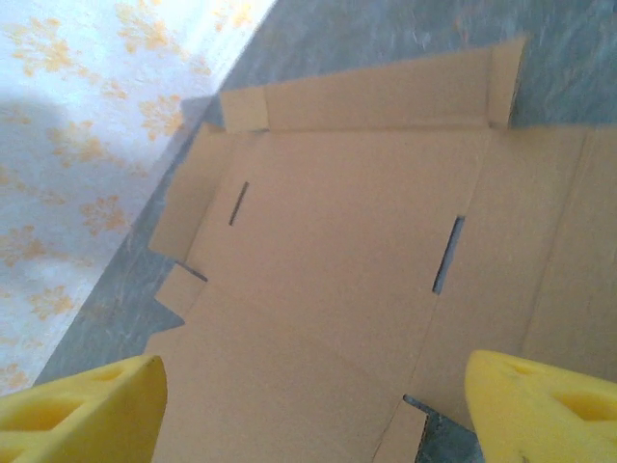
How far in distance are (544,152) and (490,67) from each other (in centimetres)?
5.6

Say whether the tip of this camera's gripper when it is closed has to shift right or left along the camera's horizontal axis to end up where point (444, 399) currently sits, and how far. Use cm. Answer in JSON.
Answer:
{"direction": "right", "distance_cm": 5.8}

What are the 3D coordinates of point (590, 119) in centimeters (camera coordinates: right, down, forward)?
(12.1, -4.8, 16.3)

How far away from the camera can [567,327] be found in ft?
0.47

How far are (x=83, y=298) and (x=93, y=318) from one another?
0.184ft

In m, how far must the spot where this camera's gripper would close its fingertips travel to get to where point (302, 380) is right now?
0.14

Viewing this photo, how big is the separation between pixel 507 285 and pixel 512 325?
17mm

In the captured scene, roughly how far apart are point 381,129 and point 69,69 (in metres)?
0.32

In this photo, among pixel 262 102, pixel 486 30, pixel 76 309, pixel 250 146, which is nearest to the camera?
pixel 486 30

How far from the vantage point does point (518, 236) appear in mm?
166

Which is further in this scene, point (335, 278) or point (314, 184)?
point (314, 184)

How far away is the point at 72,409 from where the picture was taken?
0.07 m

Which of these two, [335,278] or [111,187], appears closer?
[335,278]

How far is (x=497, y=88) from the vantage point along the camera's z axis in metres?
0.19

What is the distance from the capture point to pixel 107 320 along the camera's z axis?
436 mm

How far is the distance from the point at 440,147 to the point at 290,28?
0.791 feet

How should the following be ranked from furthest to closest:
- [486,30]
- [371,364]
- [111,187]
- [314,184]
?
1. [111,187]
2. [314,184]
3. [486,30]
4. [371,364]

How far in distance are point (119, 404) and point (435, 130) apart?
200 mm

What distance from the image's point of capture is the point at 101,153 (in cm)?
42.0

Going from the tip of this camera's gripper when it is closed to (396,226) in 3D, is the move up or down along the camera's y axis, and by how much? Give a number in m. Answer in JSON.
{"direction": "up", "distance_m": 0.036}

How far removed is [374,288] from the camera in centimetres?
20.7

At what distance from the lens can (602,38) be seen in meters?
0.17

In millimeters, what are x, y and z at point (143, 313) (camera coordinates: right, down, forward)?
(-172, 87, 382)

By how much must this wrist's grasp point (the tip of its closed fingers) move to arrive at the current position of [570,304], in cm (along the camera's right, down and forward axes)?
(10.0, -0.6, 5.2)

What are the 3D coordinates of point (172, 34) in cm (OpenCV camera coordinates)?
(-14.7, -20.3, 39.1)

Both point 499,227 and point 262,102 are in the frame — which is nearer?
point 499,227

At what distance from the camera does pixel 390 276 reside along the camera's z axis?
20.3cm
